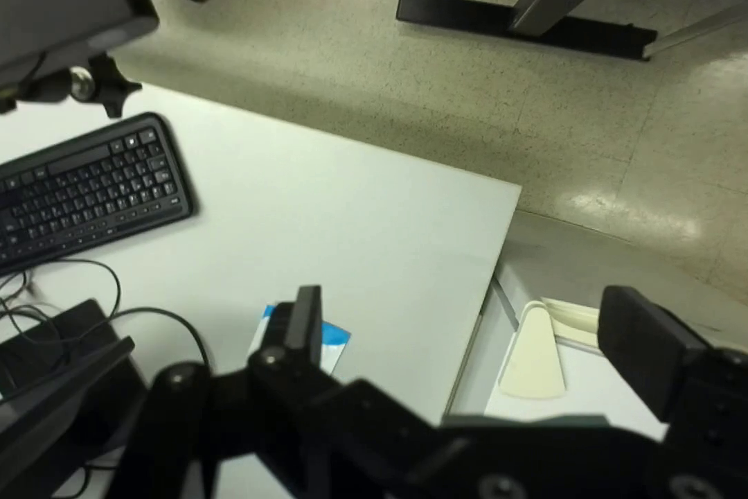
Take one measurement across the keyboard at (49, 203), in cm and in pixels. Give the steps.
Actual span ≈ 15.7 cm
Endpoints: (32, 153), (67, 254)
Span in pixels = √((67 − 32)² + (254 − 153)²) = 107 px
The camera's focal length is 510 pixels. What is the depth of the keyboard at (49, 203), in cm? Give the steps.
Distance from the camera = focal length × actual span / span in pixels = 510 × 15.7 / 107 = 74.8 cm
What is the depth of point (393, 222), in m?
0.760
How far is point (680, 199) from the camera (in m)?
1.469
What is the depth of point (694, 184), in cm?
145.4
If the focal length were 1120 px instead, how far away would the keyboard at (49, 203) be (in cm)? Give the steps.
Distance from the camera = focal length × actual span / span in pixels = 1120 × 15.7 / 107 = 164.3 cm
